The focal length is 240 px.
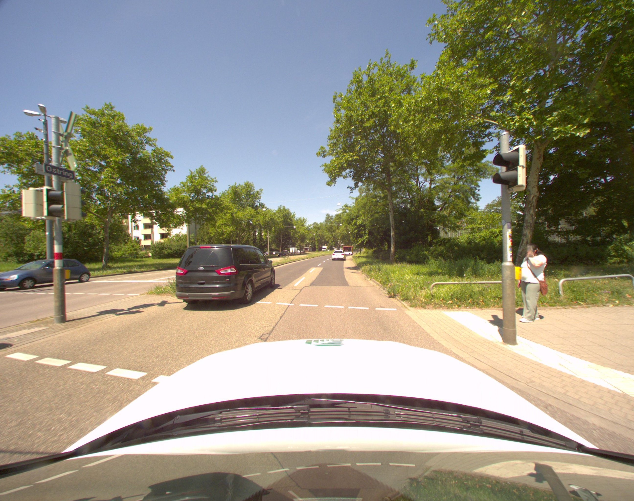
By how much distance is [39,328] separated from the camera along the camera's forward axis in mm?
4497

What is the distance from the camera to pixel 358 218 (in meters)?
29.2

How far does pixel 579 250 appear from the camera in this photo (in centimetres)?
1157

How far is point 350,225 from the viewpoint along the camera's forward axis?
30230 millimetres

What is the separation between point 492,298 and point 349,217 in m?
25.4

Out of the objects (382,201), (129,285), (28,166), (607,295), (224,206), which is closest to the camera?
(28,166)

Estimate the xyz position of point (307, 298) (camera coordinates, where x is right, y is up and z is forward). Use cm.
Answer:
(-43, -145, 703)

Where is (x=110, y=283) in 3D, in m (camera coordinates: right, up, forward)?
(-10.35, -1.65, 11.67)

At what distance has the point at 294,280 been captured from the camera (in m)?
11.2

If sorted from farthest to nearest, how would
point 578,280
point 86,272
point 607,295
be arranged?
point 86,272 → point 578,280 → point 607,295

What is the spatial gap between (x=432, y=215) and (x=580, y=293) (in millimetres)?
18103

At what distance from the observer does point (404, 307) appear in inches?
233

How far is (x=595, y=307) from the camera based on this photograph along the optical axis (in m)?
5.01

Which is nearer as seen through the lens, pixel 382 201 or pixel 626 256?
pixel 626 256

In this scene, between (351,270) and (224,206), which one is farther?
(224,206)

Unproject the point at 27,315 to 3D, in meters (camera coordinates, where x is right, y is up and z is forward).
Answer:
(-6.87, -1.52, 5.54)

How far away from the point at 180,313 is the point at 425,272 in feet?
32.8

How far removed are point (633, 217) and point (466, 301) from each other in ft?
42.2

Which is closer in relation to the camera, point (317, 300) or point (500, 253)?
point (317, 300)

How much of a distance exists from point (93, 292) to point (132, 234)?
66.3m

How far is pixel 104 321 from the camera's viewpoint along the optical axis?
4921 millimetres

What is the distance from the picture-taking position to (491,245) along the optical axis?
13.9m

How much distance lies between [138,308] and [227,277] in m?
2.70
